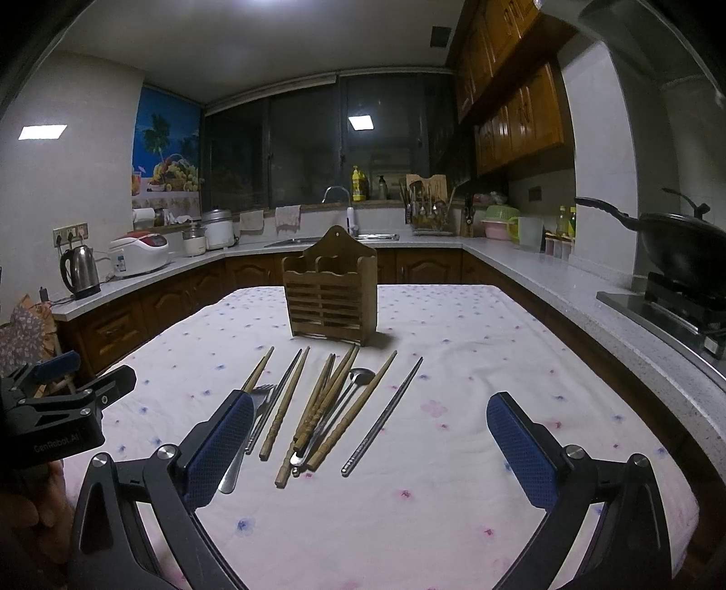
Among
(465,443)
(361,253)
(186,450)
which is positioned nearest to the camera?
(186,450)

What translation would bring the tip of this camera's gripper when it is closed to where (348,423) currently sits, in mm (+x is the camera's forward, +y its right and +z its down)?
(140, -22, 77)

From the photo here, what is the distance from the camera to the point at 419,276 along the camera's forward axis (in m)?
1.484

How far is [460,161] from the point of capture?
185.7 centimetres

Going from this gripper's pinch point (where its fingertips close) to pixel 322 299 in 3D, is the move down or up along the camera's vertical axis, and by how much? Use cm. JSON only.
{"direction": "up", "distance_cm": 5.6}

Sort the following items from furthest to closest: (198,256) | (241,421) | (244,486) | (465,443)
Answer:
(198,256)
(465,443)
(244,486)
(241,421)

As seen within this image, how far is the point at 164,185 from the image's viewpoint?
159.0cm

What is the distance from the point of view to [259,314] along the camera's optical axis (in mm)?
594

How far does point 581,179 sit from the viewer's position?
0.679 metres

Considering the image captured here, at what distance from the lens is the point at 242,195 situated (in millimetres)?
2130

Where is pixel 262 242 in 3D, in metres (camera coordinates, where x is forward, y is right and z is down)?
(1.953, -0.803, -0.523)

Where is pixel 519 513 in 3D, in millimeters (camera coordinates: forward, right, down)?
(146, 113, 152)

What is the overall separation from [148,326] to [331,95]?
215.2 centimetres

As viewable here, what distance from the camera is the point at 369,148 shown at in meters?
1.919

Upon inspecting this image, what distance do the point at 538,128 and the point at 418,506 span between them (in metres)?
1.297

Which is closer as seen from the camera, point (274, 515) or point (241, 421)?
point (241, 421)

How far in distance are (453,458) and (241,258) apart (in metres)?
1.655

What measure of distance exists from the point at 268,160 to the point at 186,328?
80.72 inches

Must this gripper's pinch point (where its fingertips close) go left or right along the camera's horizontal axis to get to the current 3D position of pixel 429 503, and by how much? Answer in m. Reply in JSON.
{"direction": "right", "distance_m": 0.044}

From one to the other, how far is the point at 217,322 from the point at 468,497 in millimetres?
566

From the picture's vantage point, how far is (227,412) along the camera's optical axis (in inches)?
3.30

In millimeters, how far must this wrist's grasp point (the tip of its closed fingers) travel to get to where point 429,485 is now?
128

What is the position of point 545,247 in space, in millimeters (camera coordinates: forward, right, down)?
(1091, 819, -300)

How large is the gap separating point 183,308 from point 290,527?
141.3 cm

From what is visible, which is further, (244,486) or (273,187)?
(273,187)

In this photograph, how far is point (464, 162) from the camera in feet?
6.090

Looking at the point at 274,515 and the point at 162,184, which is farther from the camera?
the point at 162,184
